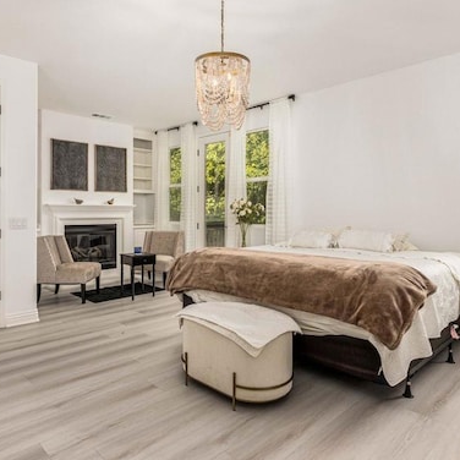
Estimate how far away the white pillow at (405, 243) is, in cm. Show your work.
Edge pixels: (392, 248), (417, 248)
Physical size ≈ 25.9 cm
Apparent size = 417 - 392 = 25 px
Focal length ≈ 390 px
Depth = focal length * physical size / apparent size = 390 * 25.9 / 25 = 404.0 cm
